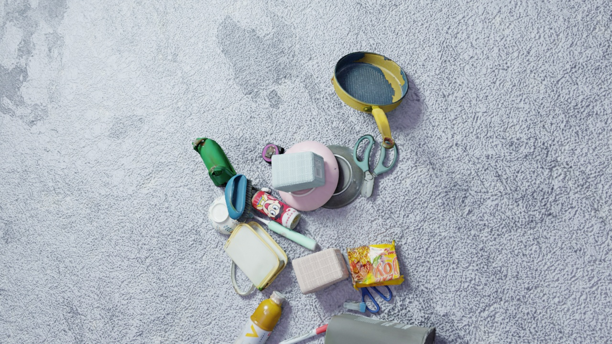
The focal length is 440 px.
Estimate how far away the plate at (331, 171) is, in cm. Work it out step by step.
Opposite edges: (308, 140), (308, 211)
Real size parallel to the image plane ≈ 19.0 cm
Size in the image = 211 - 140 = 71 px
Distance from the camera = focal length · real size / size in the image = 440 · 19.0 / 71 = 117.7 cm
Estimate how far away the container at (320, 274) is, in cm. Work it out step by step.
Opposite edges: (296, 278), (345, 262)
Real size parallel to the image plane ≈ 13.0 cm
Size in the image = √((345 - 296)² + (278 - 262)²) = 52 px
Distance from the camera = focal length · real size / size in the image = 440 · 13.0 / 52 = 110.0 cm
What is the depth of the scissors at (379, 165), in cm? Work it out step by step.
Opposite edges: (368, 134), (368, 197)
Real size parallel to the image plane ≈ 16.5 cm
Size in the image = 197 - 134 = 63 px
Distance from the camera = focal length · real size / size in the image = 440 · 16.5 / 63 = 115.2 cm
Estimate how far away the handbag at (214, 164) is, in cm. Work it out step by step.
Opposite edges: (196, 138), (224, 185)
Real size parallel to the image plane ≈ 15.7 cm
Size in the image = √((224 - 196)² + (185 - 138)²) = 55 px
Distance from the camera = focal length · real size / size in the image = 440 · 15.7 / 55 = 125.6 cm
